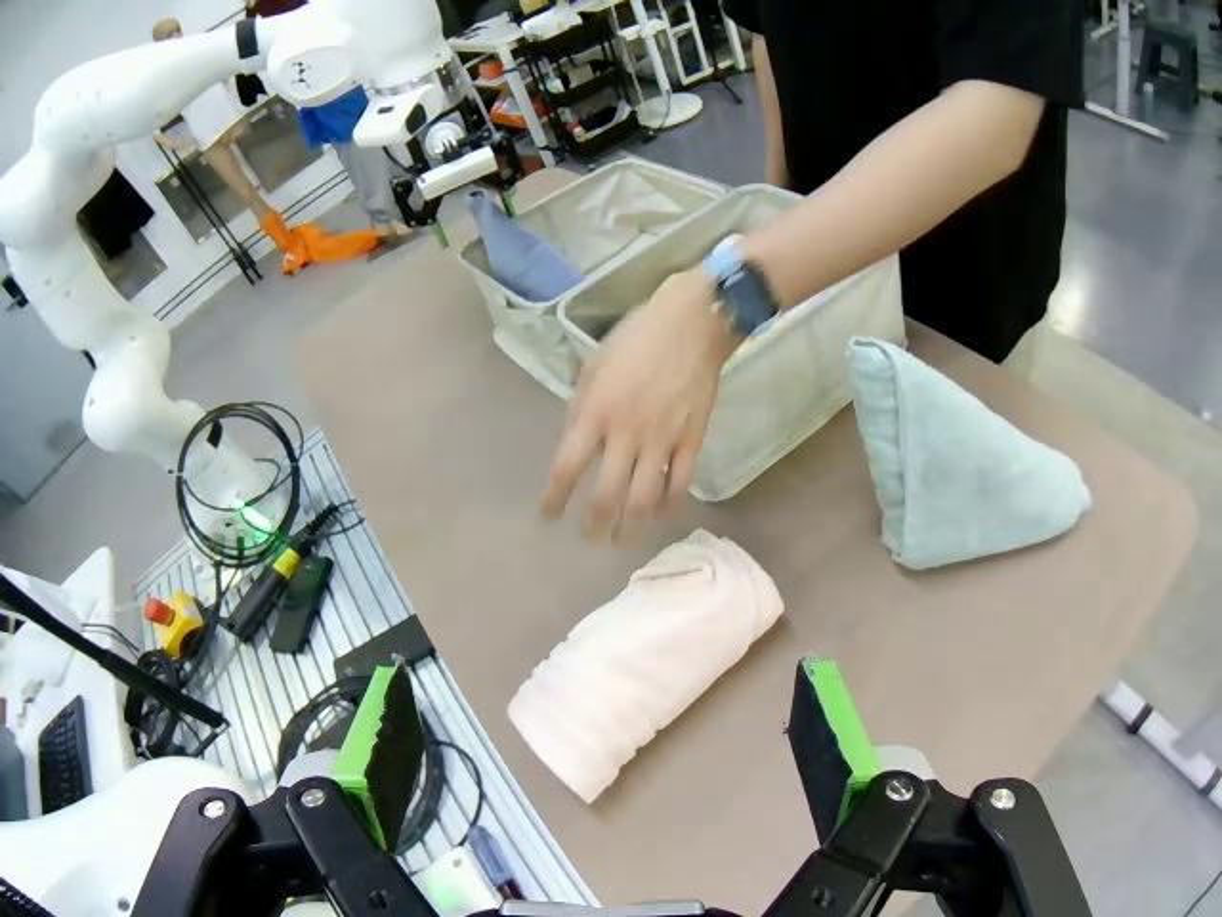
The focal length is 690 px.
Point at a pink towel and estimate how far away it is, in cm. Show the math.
Location: (650, 660)
Edges: (538, 758), (748, 555)
Apparent span = √((748 − 538)² + (758 − 555)²) = 292 px
Physical span ≈ 21.5 cm
Distance = focal length × physical span / apparent span = 690 × 21.5 / 292 = 50.8 cm
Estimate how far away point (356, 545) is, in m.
0.962
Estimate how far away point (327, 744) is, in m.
0.744
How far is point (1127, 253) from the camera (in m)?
1.821
